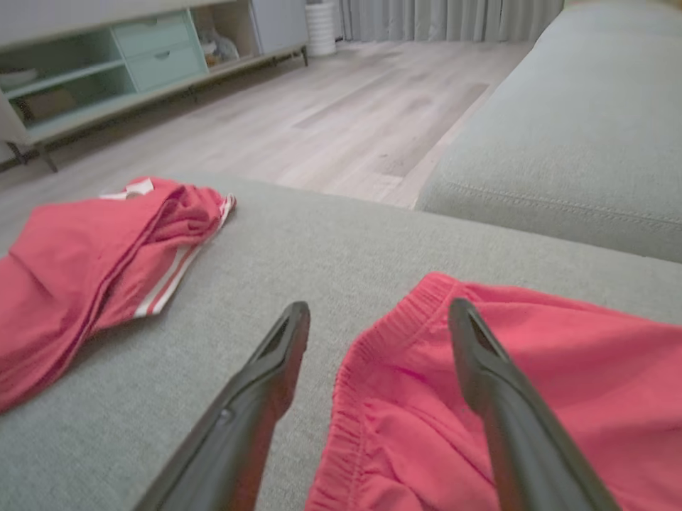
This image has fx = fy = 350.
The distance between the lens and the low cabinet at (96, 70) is 1.8 meters.
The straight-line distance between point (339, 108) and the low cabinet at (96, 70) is 1.1 meters.
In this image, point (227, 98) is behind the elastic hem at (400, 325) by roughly 2.2 meters.
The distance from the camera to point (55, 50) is 1.8 meters.
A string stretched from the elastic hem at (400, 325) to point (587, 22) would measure 1.6 meters.
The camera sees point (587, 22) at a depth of 1.2 meters.
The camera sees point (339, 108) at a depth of 1.9 meters.
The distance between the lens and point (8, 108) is 1.5 meters.
